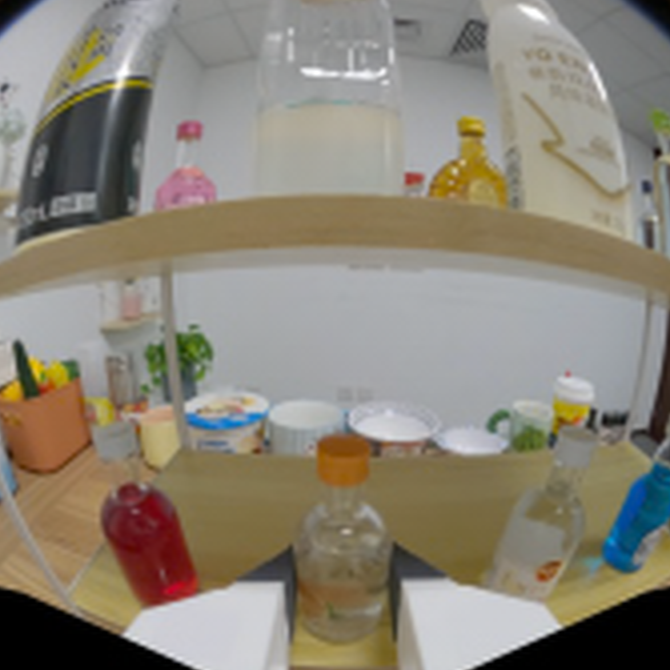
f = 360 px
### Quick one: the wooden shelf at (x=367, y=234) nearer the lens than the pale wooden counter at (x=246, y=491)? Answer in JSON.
{"result": true}

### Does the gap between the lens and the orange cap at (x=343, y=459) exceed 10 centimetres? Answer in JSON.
{"result": false}

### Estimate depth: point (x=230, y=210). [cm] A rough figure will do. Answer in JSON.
{"result_cm": 7}

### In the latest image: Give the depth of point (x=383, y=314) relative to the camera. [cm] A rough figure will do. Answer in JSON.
{"result_cm": 192}

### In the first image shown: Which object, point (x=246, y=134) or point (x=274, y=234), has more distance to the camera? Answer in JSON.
{"result": "point (x=246, y=134)"}

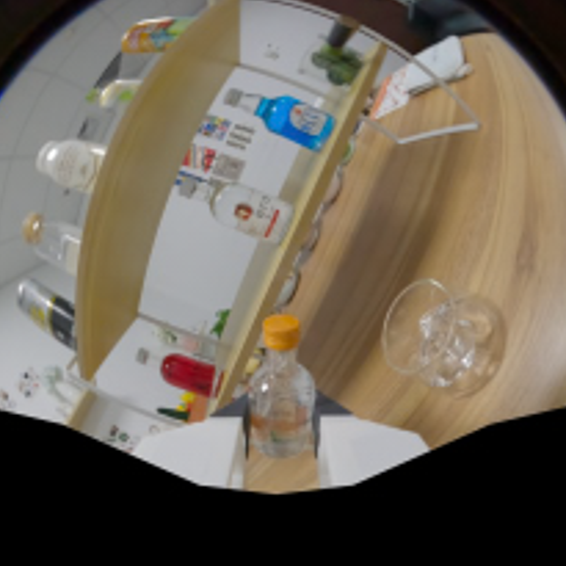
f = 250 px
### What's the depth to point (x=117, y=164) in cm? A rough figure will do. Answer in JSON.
{"result_cm": 15}

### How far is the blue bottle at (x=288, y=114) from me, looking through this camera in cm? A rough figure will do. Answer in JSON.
{"result_cm": 16}

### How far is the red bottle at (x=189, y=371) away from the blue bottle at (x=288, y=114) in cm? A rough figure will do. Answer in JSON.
{"result_cm": 26}

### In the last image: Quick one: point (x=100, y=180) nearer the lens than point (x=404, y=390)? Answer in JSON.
{"result": true}

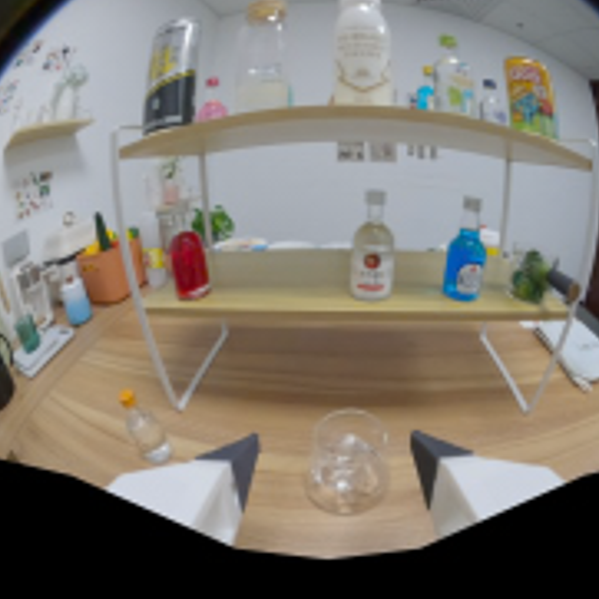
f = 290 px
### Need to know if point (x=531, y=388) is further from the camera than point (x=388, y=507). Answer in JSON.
{"result": true}

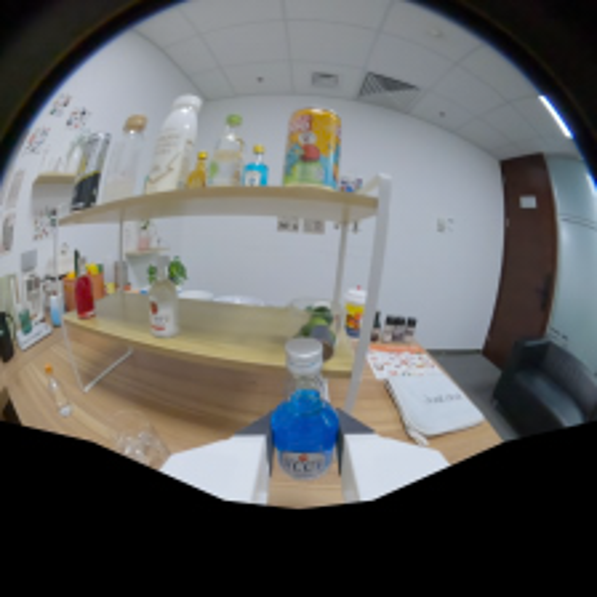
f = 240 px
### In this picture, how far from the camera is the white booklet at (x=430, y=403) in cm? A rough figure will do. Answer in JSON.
{"result_cm": 37}

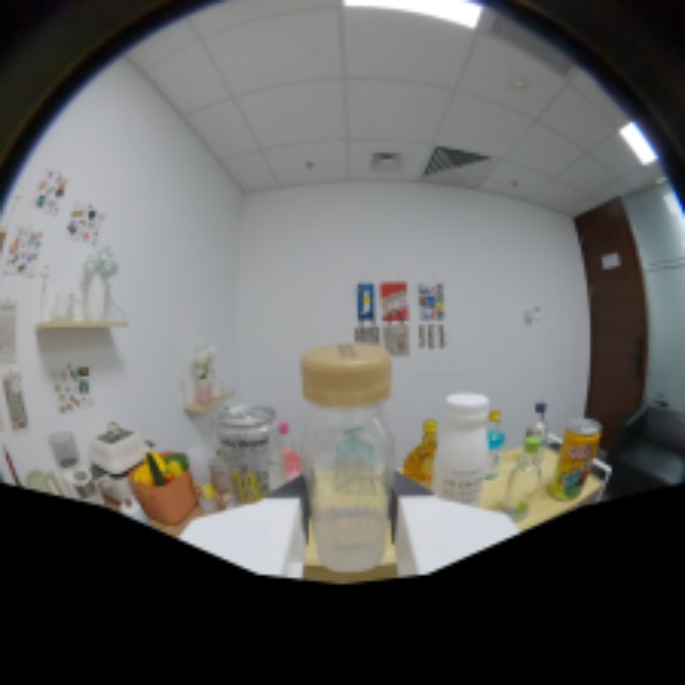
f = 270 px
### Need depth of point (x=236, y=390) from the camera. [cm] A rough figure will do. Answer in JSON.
{"result_cm": 197}

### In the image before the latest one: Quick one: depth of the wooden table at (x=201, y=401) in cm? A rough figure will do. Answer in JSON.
{"result_cm": 37}

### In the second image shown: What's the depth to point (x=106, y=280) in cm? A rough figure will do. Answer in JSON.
{"result_cm": 21}

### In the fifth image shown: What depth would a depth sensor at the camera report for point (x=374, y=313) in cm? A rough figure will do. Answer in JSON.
{"result_cm": 200}

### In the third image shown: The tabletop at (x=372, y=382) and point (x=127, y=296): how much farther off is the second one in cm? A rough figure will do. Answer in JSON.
{"result_cm": 34}

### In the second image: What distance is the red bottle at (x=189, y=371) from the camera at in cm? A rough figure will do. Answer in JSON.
{"result_cm": 23}

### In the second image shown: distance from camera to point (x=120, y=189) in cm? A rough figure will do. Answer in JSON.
{"result_cm": 17}

